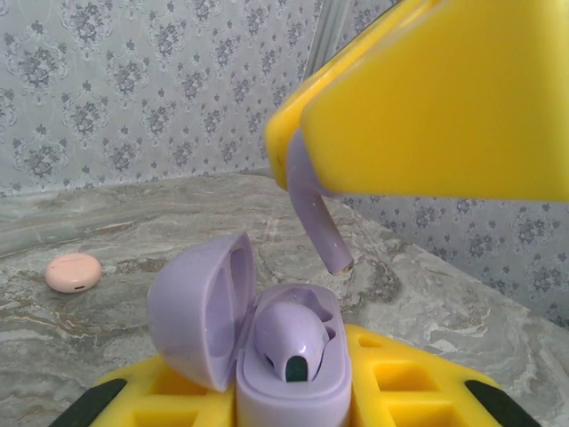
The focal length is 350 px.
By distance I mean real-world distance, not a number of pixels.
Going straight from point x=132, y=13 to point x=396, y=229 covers 0.602 metres.
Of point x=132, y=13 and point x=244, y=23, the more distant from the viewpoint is point x=244, y=23.
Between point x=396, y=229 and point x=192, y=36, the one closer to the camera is point x=192, y=36.
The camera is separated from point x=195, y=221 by 0.526 metres.
